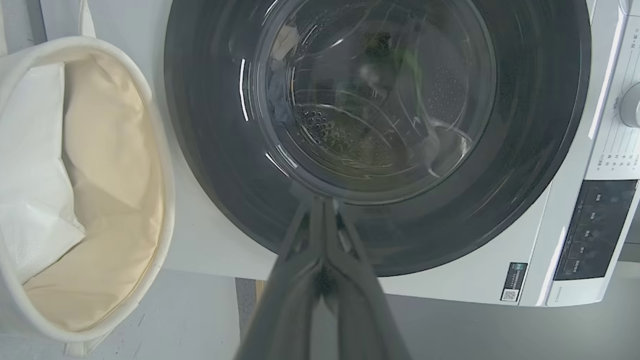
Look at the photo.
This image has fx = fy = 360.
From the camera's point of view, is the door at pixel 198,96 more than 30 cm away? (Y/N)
Y
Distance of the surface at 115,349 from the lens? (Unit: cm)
Approx. 80.4 cm
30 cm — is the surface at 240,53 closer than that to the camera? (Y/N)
N
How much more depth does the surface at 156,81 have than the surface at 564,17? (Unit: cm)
Approx. 10.3 cm
